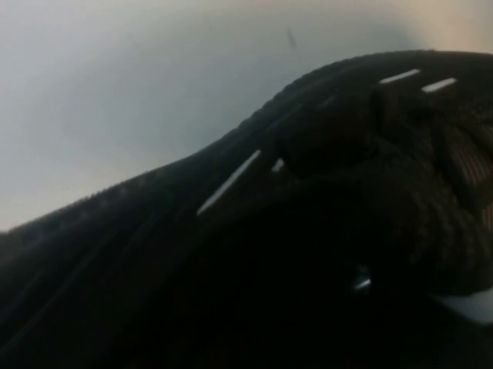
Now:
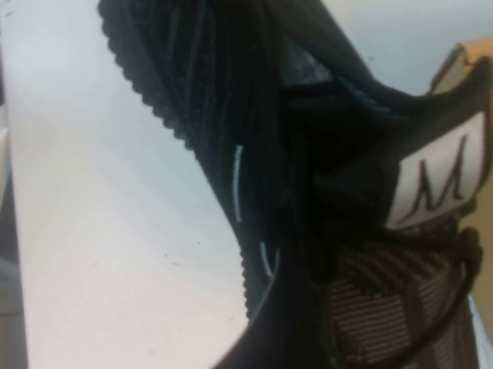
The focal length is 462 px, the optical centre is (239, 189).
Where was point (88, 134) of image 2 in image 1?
out of view
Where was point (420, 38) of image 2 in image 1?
out of view
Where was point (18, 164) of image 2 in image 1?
out of view
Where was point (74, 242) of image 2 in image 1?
out of view
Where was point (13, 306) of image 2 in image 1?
out of view
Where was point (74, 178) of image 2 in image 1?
out of view
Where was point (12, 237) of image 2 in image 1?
out of view
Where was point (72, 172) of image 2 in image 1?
out of view
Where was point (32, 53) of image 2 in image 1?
out of view
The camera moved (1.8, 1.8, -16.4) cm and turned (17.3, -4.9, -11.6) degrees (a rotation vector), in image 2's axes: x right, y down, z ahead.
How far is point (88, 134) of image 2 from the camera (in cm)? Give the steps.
In image 1: out of view, so can't triangulate
Estimated depth ≈ 45.9 cm
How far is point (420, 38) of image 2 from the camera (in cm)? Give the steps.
In image 1: out of view, so can't triangulate
Estimated depth ≈ 49.3 cm
